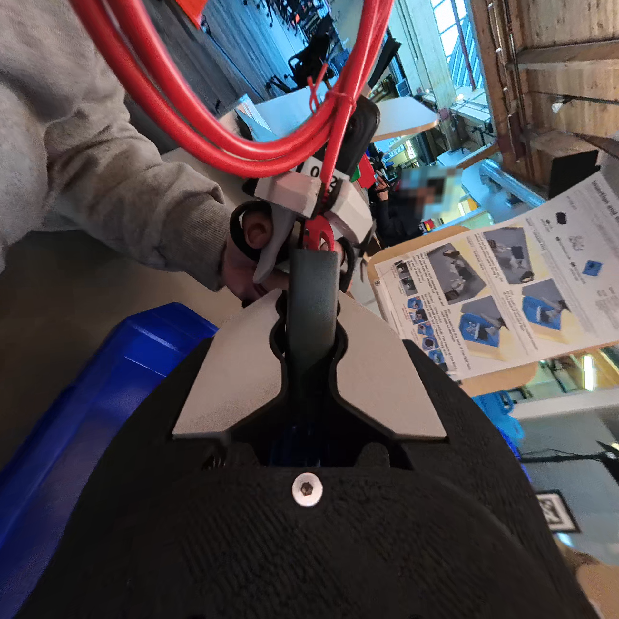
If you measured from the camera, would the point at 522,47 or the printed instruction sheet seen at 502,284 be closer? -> printed instruction sheet seen at 502,284
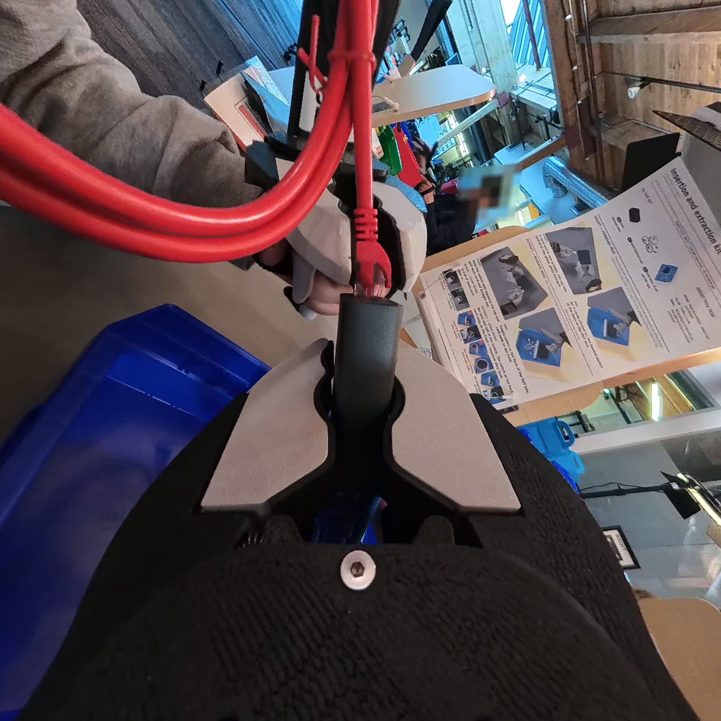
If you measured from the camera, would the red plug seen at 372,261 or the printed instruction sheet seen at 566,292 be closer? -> red plug
